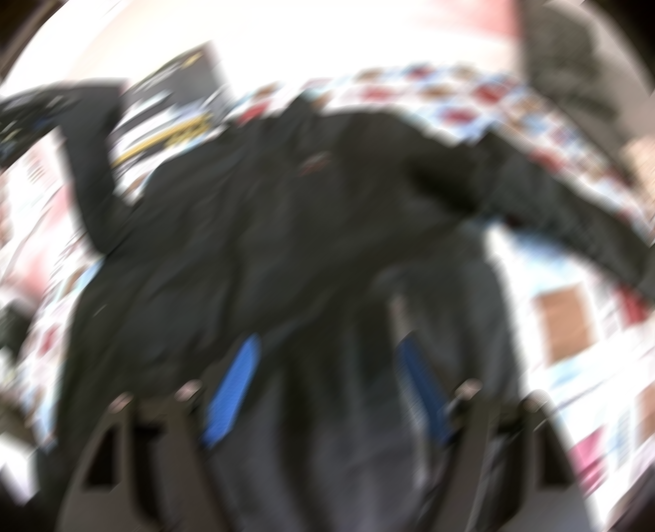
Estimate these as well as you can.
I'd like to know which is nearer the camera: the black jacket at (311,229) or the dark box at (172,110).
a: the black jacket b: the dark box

a

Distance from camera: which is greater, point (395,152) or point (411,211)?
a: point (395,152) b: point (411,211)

a

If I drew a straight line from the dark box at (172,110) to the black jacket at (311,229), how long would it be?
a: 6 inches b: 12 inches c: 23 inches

c

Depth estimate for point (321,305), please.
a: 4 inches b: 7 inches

b

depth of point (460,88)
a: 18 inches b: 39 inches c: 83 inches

a

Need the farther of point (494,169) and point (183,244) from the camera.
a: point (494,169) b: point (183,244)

b

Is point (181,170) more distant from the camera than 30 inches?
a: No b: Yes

a

